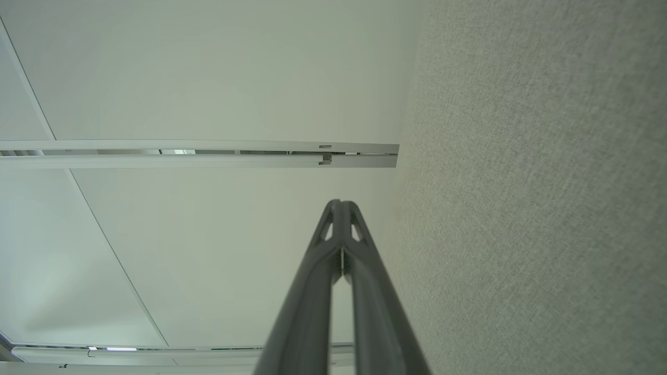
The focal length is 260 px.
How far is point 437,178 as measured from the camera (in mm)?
277

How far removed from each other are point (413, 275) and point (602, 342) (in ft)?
0.77

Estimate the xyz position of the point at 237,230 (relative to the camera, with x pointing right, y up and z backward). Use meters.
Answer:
(-0.272, -0.126, -0.732)

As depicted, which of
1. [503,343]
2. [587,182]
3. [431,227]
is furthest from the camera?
[431,227]

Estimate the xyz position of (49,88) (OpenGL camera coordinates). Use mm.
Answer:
(-622, 214, -528)

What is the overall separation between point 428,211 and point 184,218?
661mm

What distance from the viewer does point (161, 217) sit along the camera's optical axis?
69.6 cm

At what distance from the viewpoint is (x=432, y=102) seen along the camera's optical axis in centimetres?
29.5

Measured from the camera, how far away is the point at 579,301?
0.12 meters

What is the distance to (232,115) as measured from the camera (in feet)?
1.93

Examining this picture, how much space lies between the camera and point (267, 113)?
590 mm

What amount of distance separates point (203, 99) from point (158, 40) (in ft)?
0.44

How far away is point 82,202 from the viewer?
0.66 meters

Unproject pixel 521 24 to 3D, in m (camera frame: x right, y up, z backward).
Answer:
(0.123, 0.106, -0.162)

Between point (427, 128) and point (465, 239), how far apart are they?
0.472 feet

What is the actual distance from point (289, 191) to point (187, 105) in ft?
1.03

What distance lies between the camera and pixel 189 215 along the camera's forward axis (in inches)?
27.47

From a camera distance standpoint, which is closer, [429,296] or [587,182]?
[587,182]

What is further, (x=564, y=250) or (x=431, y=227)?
(x=431, y=227)

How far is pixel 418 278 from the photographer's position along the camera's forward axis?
32.3 cm

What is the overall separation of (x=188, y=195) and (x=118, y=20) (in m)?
0.40

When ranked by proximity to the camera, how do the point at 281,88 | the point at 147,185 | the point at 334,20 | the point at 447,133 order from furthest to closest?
1. the point at 147,185
2. the point at 281,88
3. the point at 334,20
4. the point at 447,133

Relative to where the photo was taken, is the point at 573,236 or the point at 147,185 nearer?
the point at 573,236
